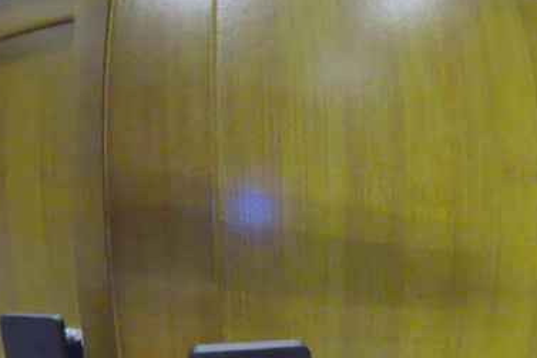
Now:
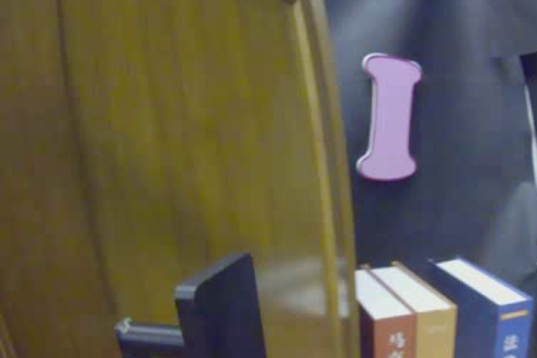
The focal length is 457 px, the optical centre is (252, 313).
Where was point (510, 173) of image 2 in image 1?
out of view
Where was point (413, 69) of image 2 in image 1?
out of view
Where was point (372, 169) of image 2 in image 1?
hidden
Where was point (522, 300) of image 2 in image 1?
out of view
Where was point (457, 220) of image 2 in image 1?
out of view
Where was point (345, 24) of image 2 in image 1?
hidden
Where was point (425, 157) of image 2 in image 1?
out of view
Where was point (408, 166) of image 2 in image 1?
out of view
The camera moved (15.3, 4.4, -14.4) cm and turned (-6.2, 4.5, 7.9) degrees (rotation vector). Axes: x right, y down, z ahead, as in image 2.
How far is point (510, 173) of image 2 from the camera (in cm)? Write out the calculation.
Match in image 1: out of view, so can't triangulate
Depth: about 91.9 cm
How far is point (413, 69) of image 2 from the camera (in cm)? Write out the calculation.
Match in image 1: out of view, so can't triangulate
Depth: about 83.6 cm
